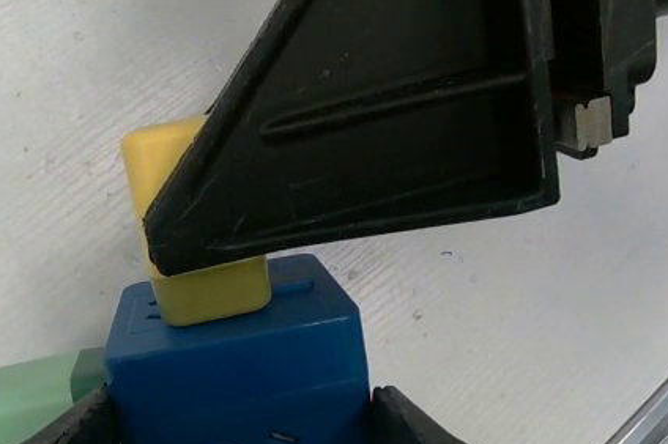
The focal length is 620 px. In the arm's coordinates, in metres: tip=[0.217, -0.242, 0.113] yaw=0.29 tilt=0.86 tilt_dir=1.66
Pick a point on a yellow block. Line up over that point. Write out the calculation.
Yellow block: pixel (233, 288)
Spot straight below the gripper: (250, 394)
Error right in the image ≈ -0.006 m
Error up in the image ≈ 0.026 m
Image right, in the arm's axes = (cos(yaw), sin(yaw)) = (cos(0.29), sin(0.29)) = (0.958, 0.286)
Image up, in the arm's axes = (-sin(yaw), cos(yaw)) = (-0.286, 0.958)
Move = error right × image right + error up × image up = -0.006 × (0.958, 0.286) + 0.026 × (-0.286, 0.958) = (-0.013, 0.023) m
New position = tip + move = (0.217, -0.242) + (-0.013, 0.023) = (0.204, -0.219) m
Length of the move = √((-0.013)² + 0.023²) = 0.026 m
Lined up to begin with (within 0.02 m)? 0.026 ≥ 0.02, so no
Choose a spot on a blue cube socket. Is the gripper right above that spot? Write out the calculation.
Blue cube socket: pixel (244, 410)
Spot straight below the gripper: (250, 394)
Error right in the image ≈ -0.003 m
Error up in the image ≈ -0.001 m
Image right, in the arm's axes = (cos(yaw), sin(yaw)) = (cos(0.29), sin(0.29)) = (0.958, 0.286)
Image up, in the arm's axes = (-sin(yaw), cos(yaw)) = (-0.286, 0.958)
Move = error right × image right + error up × image up = -0.003 × (0.958, 0.286) + (-0.001) × (-0.286, 0.958) = (-0.003, -0.002) m
New position = tip + move = (0.217, -0.242) + (-0.003, -0.002) = (0.214, -0.244) m
Length of the move = √((-0.003)² + (-0.002)²) = 0.004 m
Lined up (within 0.02 m)? 0.004 < 0.02, so yes
